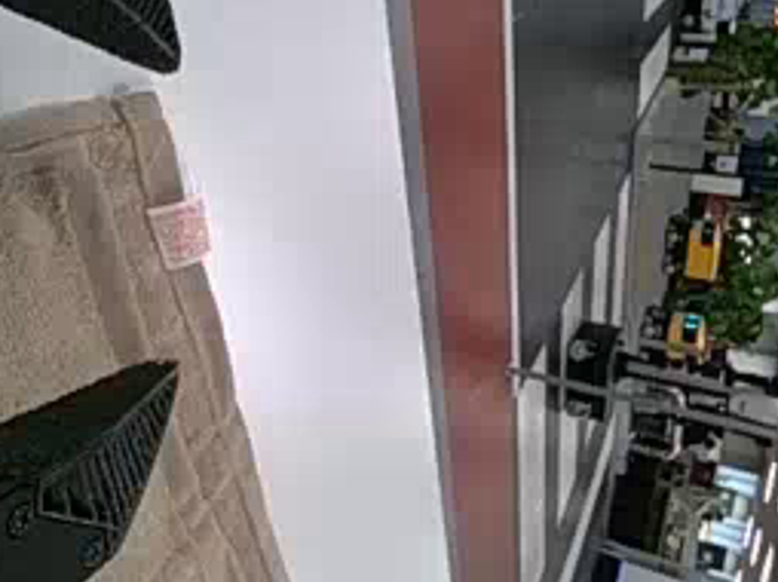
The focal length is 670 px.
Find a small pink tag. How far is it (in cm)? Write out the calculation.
Pixel: (182, 231)
Endpoints: (158, 240), (205, 227)
Span in the image = √((205 − 158)² + (240 − 227)²) = 49 px
Physical span ≈ 1.8 cm
Depth = focal length × physical span ÷ span in the image = 670 × 1.8 ÷ 49 = 24.6 cm
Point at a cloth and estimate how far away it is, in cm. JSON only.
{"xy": [32, 298], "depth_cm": 21.0}
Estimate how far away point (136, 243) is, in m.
0.243
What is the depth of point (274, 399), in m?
0.338
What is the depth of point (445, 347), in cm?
283.5
